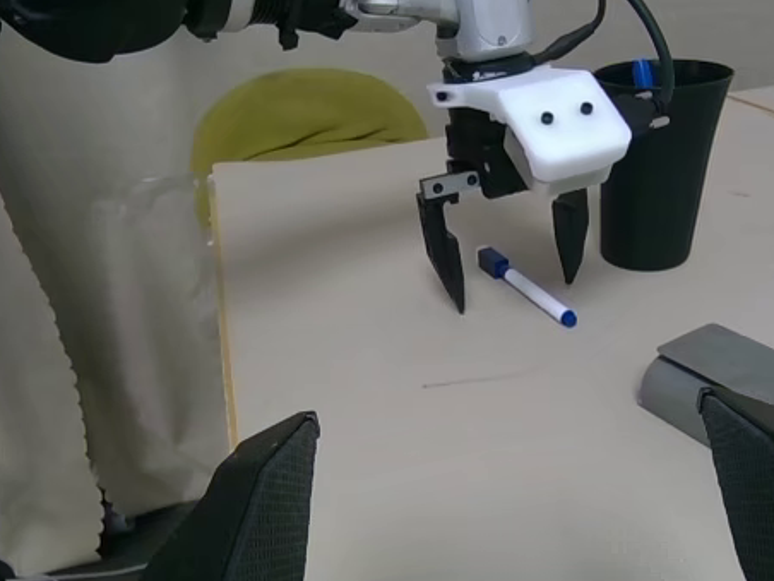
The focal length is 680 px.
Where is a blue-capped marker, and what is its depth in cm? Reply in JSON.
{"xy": [492, 261], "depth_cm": 43.0}
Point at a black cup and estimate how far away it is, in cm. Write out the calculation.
Location: (651, 192)
Endpoints: (634, 270), (684, 60)
Size in pixels = √((684 − 634)² + (270 − 60)²) = 216 px
Actual size ≈ 13.3 cm
Distance = focal length × actual size ÷ size in pixels = 680 × 13.3 ÷ 216 = 41.9 cm
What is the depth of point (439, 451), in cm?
30.2
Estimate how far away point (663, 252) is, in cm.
42.0
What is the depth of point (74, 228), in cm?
100.5
